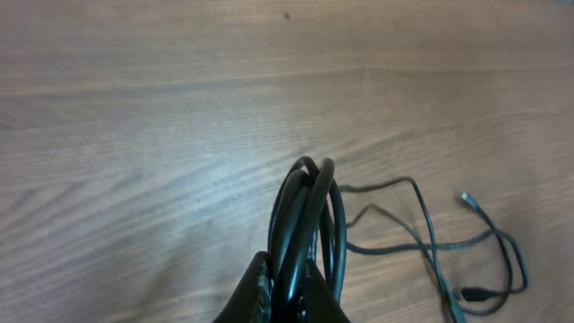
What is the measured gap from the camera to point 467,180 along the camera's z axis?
1.444 feet

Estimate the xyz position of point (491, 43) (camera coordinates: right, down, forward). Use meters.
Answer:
(0.376, -0.218, 0.556)

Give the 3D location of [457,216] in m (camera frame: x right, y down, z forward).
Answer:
(0.233, 0.075, 0.416)

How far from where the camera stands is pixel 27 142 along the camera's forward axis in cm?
27.4

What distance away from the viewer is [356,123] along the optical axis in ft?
1.315

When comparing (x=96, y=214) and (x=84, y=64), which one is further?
(x=84, y=64)

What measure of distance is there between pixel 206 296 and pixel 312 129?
0.215 metres

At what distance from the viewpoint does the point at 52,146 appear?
11.00 inches

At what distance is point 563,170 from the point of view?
52.3 cm

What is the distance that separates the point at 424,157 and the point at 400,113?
0.071m

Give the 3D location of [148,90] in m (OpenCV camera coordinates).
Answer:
(-0.145, -0.074, 0.322)

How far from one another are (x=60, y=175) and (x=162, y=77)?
136 millimetres

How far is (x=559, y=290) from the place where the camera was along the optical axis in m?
0.442

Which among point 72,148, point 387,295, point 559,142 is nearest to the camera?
point 72,148

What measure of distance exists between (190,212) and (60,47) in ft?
0.684

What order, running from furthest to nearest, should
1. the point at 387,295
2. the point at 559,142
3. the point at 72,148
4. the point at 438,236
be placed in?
the point at 559,142 → the point at 438,236 → the point at 387,295 → the point at 72,148

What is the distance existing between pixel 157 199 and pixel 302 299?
26.0 centimetres

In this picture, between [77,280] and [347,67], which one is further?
[347,67]

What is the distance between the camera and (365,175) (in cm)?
38.4

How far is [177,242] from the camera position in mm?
292

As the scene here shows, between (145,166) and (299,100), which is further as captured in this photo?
(299,100)

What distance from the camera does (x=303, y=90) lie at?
38.7cm

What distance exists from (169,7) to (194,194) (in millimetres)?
222
